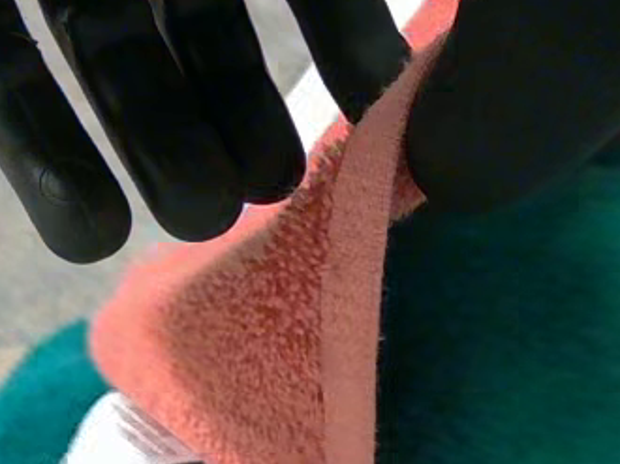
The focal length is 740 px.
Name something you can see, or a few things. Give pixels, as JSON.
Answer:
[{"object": "small white tag", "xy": [111, 459]}]

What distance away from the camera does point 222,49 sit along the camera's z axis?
13.3 centimetres

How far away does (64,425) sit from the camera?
21.3cm

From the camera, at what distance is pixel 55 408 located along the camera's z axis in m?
0.218

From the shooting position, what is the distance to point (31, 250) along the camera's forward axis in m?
0.603

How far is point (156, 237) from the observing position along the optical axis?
2.125ft

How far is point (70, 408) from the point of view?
0.706 ft

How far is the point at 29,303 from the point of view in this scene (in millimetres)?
607
